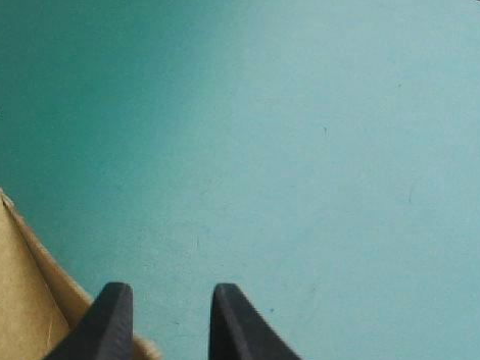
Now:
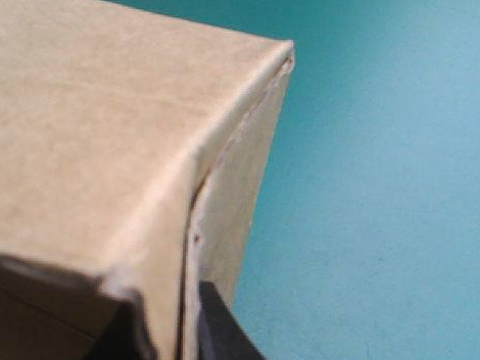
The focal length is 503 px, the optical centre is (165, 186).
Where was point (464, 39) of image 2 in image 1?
[273, 2]
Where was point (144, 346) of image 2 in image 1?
on the gripper
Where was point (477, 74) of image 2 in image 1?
[279, 35]
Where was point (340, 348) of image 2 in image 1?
[177, 248]
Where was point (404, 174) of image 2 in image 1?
[222, 123]
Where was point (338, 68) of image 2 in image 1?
[180, 37]
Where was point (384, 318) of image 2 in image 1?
[204, 225]
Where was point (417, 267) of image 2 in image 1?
[226, 189]
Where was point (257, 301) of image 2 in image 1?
[126, 225]
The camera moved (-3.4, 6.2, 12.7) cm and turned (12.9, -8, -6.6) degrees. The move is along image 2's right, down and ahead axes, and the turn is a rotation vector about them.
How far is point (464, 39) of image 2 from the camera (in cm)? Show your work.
Same point in image 1: (273, 2)
Lens distortion: small
Corrected for the turn = (273, 2) rotated by (-12.9, 8, 6.6) degrees = (356, 135)
Disparity in x = 356 - 464 = -108 px
Pixels from centre = 356 - 165 = 191 px
Depth = (focal length * move right - pixels from centre * move ahead) / disparity = (503 * (-3.4) - 191 * 12.7) / (-108) = (-1710.2 - 2425.7) / (-108) = -4135.9 / (-108) = 38.3 cm
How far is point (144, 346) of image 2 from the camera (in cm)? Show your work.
Same point in image 1: it moves with the camera, so can't triangulate
Estimated depth ≈ 9.0 cm
